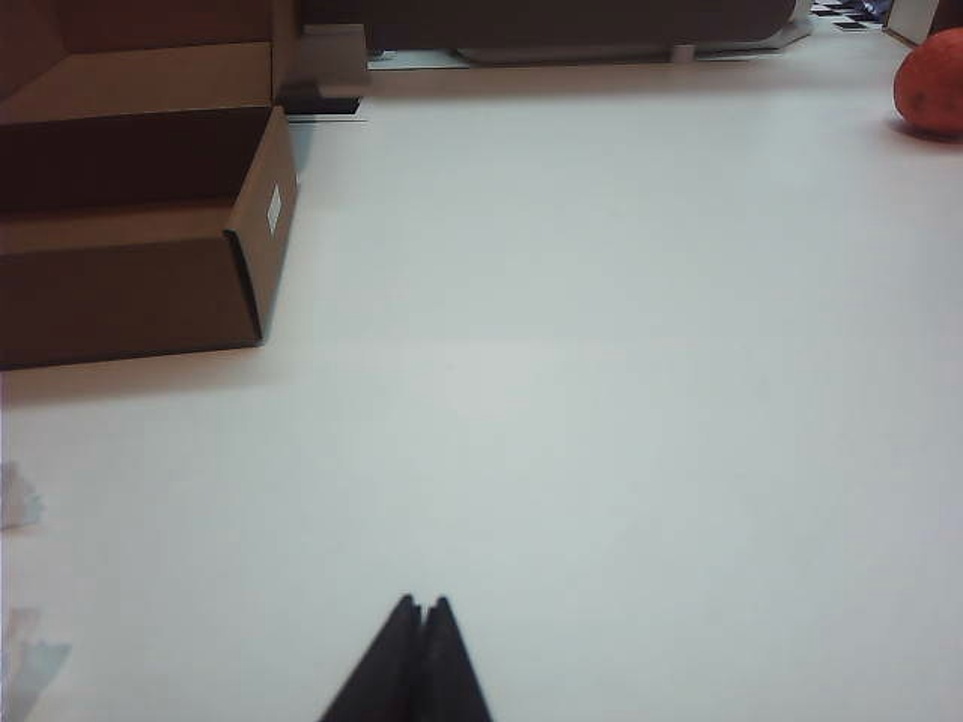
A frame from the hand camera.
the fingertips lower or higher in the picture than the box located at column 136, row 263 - Lower.
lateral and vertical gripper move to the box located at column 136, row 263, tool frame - 15.2 cm left, then 4.1 cm down.
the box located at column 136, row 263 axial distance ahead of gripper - 21.5 cm.
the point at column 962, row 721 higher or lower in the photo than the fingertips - Lower.
